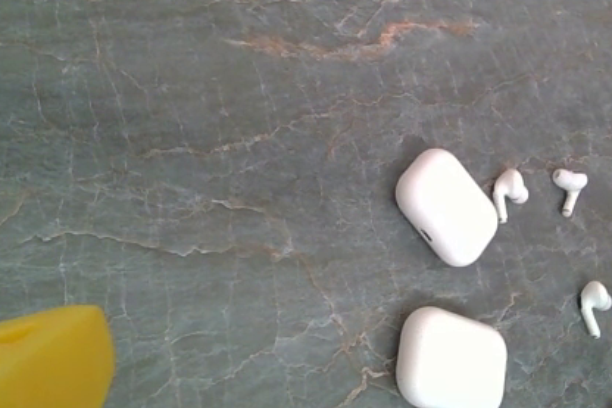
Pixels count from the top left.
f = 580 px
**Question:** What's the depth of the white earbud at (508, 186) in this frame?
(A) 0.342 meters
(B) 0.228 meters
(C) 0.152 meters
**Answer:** A

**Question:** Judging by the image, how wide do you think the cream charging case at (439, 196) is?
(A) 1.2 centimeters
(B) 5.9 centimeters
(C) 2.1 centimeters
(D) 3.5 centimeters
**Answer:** B

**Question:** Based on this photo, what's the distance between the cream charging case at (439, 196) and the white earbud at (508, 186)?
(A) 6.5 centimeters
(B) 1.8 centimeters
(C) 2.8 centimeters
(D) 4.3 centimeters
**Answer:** A

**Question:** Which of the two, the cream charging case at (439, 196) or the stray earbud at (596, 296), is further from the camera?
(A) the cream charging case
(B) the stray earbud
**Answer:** B

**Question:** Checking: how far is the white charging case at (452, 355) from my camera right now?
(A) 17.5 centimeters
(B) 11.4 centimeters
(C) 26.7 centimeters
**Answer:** C

